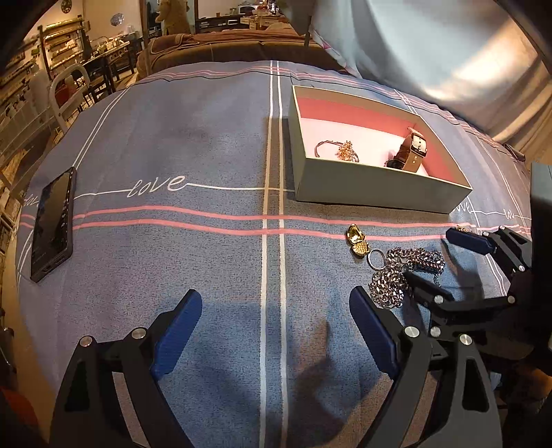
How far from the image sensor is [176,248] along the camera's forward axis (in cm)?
14.7

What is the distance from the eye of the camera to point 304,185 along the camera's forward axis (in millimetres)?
165

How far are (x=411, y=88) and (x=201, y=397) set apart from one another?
0.709 metres

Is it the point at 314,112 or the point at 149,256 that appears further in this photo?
the point at 314,112

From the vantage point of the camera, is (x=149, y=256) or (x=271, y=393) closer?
(x=271, y=393)

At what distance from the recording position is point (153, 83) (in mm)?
283

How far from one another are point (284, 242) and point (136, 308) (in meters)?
0.123

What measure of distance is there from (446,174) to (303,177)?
0.199 m

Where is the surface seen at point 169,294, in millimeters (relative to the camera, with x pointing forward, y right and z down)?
(129, -73, 43)

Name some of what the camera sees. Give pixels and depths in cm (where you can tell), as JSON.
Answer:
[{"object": "brown-strap watch", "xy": [412, 153], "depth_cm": 17.2}, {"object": "gold heart locket", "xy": [357, 240], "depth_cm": 16.7}, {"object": "black phone", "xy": [53, 221]}, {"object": "silver chain", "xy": [397, 276]}]

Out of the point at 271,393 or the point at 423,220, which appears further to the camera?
the point at 423,220

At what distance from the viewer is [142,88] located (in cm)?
27.3

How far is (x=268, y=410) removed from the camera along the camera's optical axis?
0.309 feet

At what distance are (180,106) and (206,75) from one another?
0.425 ft

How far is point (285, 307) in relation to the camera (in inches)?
5.35

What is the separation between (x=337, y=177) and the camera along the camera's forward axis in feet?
0.511

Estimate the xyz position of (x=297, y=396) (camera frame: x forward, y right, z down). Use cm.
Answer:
(10.1, 1.3, 10.2)

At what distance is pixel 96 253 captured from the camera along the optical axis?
0.135 m
